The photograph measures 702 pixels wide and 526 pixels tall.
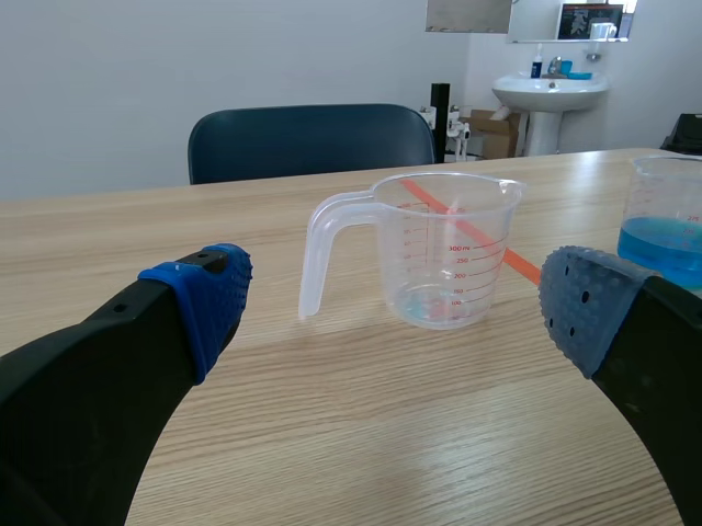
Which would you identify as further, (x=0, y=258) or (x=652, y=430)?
(x=0, y=258)

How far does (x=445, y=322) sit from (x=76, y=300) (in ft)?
0.89

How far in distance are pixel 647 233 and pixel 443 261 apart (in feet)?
0.64

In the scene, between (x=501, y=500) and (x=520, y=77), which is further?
(x=520, y=77)

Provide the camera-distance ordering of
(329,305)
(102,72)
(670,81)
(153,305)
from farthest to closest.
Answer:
(670,81)
(102,72)
(329,305)
(153,305)

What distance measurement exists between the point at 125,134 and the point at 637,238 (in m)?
1.29

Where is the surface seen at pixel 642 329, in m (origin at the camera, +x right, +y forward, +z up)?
(0.061, 0.091, -0.012)

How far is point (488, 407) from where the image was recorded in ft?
0.74

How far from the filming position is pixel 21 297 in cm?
32.4

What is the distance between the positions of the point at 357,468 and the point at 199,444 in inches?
3.00

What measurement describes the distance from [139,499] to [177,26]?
133.6cm

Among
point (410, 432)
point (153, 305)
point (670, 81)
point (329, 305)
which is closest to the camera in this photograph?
point (153, 305)

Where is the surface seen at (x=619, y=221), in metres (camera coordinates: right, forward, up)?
(0.287, 0.465, 0.053)

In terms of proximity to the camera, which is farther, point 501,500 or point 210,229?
point 210,229

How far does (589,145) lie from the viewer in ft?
7.86

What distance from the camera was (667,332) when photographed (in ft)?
0.28

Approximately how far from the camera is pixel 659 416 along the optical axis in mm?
89

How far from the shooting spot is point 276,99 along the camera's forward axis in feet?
4.74

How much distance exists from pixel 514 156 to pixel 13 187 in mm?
2388

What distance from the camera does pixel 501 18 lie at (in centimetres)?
219.5

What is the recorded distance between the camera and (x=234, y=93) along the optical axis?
1354 millimetres

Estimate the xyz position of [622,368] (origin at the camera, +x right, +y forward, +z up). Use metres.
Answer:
(0.061, 0.097, -0.022)

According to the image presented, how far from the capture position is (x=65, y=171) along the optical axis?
1.17m
